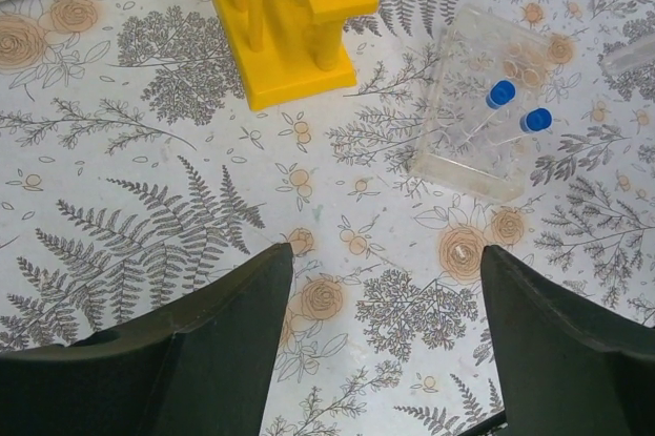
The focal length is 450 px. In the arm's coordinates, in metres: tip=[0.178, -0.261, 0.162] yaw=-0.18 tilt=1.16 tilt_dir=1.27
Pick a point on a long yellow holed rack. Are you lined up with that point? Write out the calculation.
Long yellow holed rack: at (285, 3)
Going straight down, the gripper lands at: (327, 288)
Gap right in the picture: about -0.041 m
Gap up in the picture: about 0.199 m
Picture right, in the arm's axes = (cos(yaw), sin(yaw)) = (cos(-0.18), sin(-0.18)) = (0.984, -0.179)
Picture up, in the arm's axes = (-sin(yaw), cos(yaw)) = (0.179, 0.984)
Move = gap right * picture right + gap up * picture up = -0.041 * (0.984, -0.179) + 0.199 * (0.179, 0.984) = (-0.005, 0.203) m
Target = tip + move = (0.178, -0.261) + (-0.005, 0.203) = (0.173, -0.058) m
Length of the move = sqrt((-0.005)^2 + 0.203^2) = 0.203 m
Lined up (within 0.02 m)? 0.203 >= 0.02, so no
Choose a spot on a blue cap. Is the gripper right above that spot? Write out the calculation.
Blue cap: at (502, 94)
Going straight down, the gripper lands at: (327, 288)
Gap right in the picture: about 0.086 m
Gap up in the picture: about 0.107 m
Picture right, in the arm's axes = (cos(yaw), sin(yaw)) = (cos(-0.18), sin(-0.18)) = (0.984, -0.179)
Picture up, in the arm's axes = (-sin(yaw), cos(yaw)) = (0.179, 0.984)
Move = gap right * picture right + gap up * picture up = 0.086 * (0.984, -0.179) + 0.107 * (0.179, 0.984) = (0.104, 0.090) m
Target = tip + move = (0.178, -0.261) + (0.104, 0.090) = (0.282, -0.171) m
Length of the move = sqrt(0.104^2 + 0.090^2) = 0.138 m
Lined up (within 0.02 m)? 0.138 >= 0.02, so no
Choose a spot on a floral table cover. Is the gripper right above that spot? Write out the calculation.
Floral table cover: at (127, 183)
Going straight down, the gripper lands at: (327, 288)
Gap right in the picture: about -0.127 m
Gap up in the picture: about 0.061 m
Picture right, in the arm's axes = (cos(yaw), sin(yaw)) = (cos(-0.18), sin(-0.18)) = (0.984, -0.179)
Picture up, in the arm's axes = (-sin(yaw), cos(yaw)) = (0.179, 0.984)
Move = gap right * picture right + gap up * picture up = -0.127 * (0.984, -0.179) + 0.061 * (0.179, 0.984) = (-0.114, 0.083) m
Target = tip + move = (0.178, -0.261) + (-0.114, 0.083) = (0.064, -0.178) m
Length of the move = sqrt((-0.114)^2 + 0.083^2) = 0.141 m
Lined up (within 0.02 m)? 0.141 >= 0.02, so no
